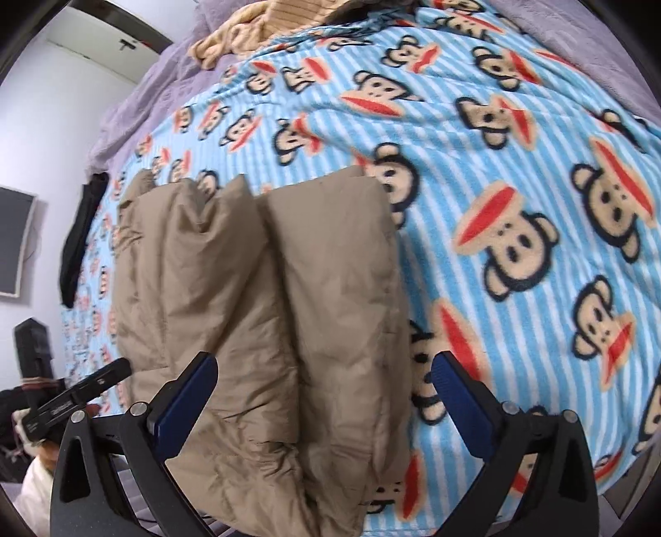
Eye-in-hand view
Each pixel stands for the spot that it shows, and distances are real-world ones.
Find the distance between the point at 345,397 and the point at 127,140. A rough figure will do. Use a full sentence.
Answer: A string stretched from the point at 345,397 to the point at 127,140 would measure 940mm.
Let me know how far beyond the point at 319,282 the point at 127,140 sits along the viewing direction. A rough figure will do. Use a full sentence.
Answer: The point at 127,140 sits deeper in the scene than the point at 319,282, by 418mm.
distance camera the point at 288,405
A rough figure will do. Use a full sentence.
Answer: Measured from the camera, the point at 288,405 is 133mm away.
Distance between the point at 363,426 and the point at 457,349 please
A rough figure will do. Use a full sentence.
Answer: distance from the point at 363,426 to the point at 457,349 is roughly 80mm
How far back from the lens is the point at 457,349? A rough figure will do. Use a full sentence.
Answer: The camera sees the point at 457,349 at a depth of 145mm.
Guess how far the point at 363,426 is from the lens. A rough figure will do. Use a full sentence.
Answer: From the lens, the point at 363,426 is about 112mm away.
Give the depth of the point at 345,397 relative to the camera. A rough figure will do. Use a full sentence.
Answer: Judging by eye, the point at 345,397 is 116mm from the camera.
